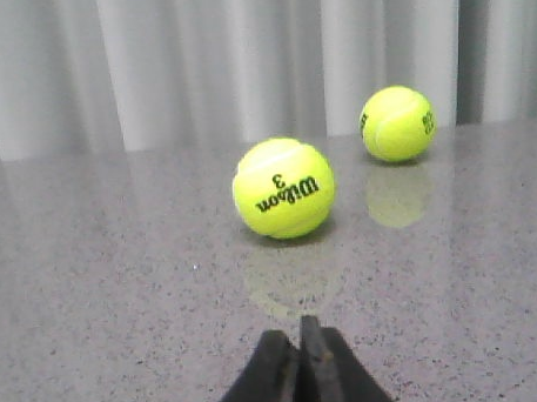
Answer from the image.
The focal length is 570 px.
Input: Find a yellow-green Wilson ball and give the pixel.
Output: (x=282, y=188)
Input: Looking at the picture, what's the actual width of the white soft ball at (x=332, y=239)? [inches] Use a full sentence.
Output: I can't spot any white soft ball.
